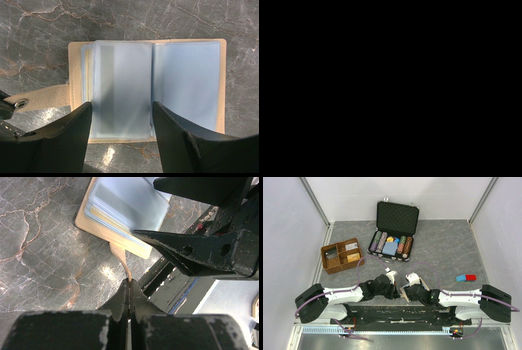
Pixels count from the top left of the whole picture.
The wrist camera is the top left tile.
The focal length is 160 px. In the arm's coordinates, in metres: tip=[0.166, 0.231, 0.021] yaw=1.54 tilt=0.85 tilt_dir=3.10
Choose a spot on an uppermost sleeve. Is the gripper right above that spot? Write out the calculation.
Uppermost sleeve: at (120, 79)
Spot straight below the gripper: (122, 104)
Error right in the picture: about -0.001 m
Error up in the picture: about 0.025 m
Picture right, in the arm's axes = (cos(yaw), sin(yaw)) = (cos(1.54), sin(1.54)) = (0.031, 1.000)
Picture up, in the arm's axes = (-sin(yaw), cos(yaw)) = (-1.000, 0.031)
Move = error right * picture right + error up * picture up = -0.001 * (0.031, 1.000) + 0.025 * (-1.000, 0.031) = (-0.025, 0.000) m
New position = tip + move = (0.166, 0.231) + (-0.025, 0.000) = (0.141, 0.231) m
Length of the move = sqrt((-0.025)^2 + 0.000^2) = 0.025 m
Lined up (within 0.02 m)? 0.025 >= 0.02, so no
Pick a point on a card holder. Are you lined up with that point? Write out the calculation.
Card holder: at (148, 86)
Spot straight below the gripper: (122, 104)
Error right in the picture: about 0.024 m
Error up in the picture: about 0.018 m
Picture right, in the arm's axes = (cos(yaw), sin(yaw)) = (cos(1.54), sin(1.54)) = (0.031, 1.000)
Picture up, in the arm's axes = (-sin(yaw), cos(yaw)) = (-1.000, 0.031)
Move = error right * picture right + error up * picture up = 0.024 * (0.031, 1.000) + 0.018 * (-1.000, 0.031) = (-0.017, 0.025) m
New position = tip + move = (0.166, 0.231) + (-0.017, 0.025) = (0.149, 0.256) m
Length of the move = sqrt((-0.017)^2 + 0.025^2) = 0.030 m
Lined up (within 0.02 m)? 0.030 >= 0.02, so no
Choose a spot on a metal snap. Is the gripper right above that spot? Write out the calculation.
Metal snap: at (20, 104)
Spot straight below the gripper: (122, 104)
Error right in the picture: about -0.078 m
Error up in the picture: about 0.005 m
Picture right, in the arm's axes = (cos(yaw), sin(yaw)) = (cos(1.54), sin(1.54)) = (0.031, 1.000)
Picture up, in the arm's axes = (-sin(yaw), cos(yaw)) = (-1.000, 0.031)
Move = error right * picture right + error up * picture up = -0.078 * (0.031, 1.000) + 0.005 * (-1.000, 0.031) = (-0.007, -0.078) m
New position = tip + move = (0.166, 0.231) + (-0.007, -0.078) = (0.159, 0.153) m
Length of the move = sqrt((-0.007)^2 + (-0.078)^2) = 0.078 m
Lined up (within 0.02 m)? 0.078 >= 0.02, so no
